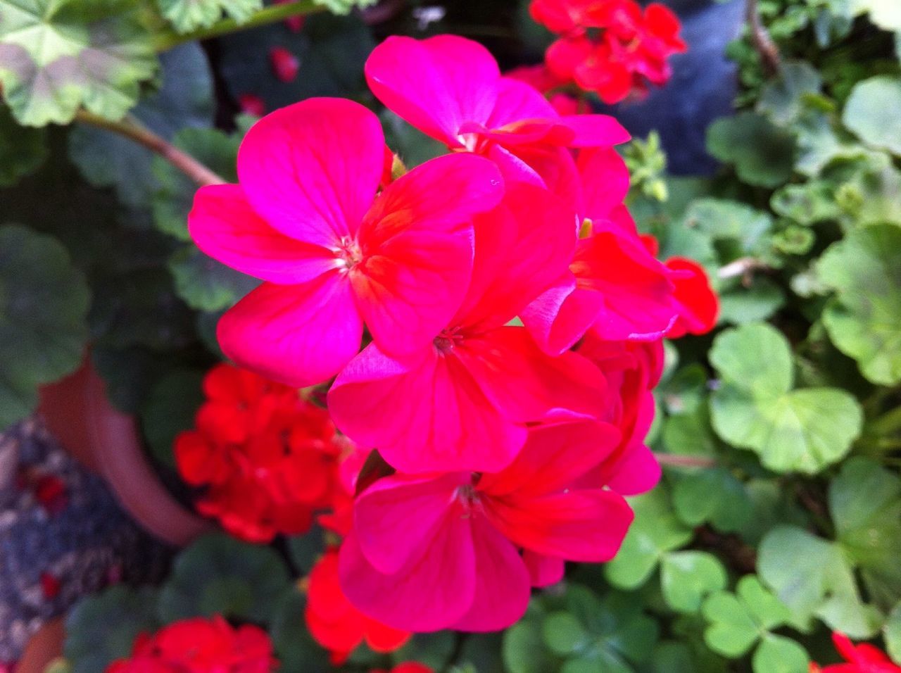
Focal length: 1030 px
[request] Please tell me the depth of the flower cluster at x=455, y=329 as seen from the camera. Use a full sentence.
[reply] The distance between the camera and the flower cluster at x=455, y=329 comes out to 6.7 inches.
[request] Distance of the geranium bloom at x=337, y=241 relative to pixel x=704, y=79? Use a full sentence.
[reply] From pixel x=704, y=79 to the geranium bloom at x=337, y=241 it is 9.3 inches.
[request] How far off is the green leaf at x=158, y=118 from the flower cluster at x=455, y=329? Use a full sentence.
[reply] distance from the flower cluster at x=455, y=329 to the green leaf at x=158, y=118 is roughly 6.5 inches
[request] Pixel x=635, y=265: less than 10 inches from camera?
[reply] yes
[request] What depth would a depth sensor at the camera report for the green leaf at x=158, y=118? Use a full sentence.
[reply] From the viewpoint of this photo, the green leaf at x=158, y=118 is 11.7 inches away.
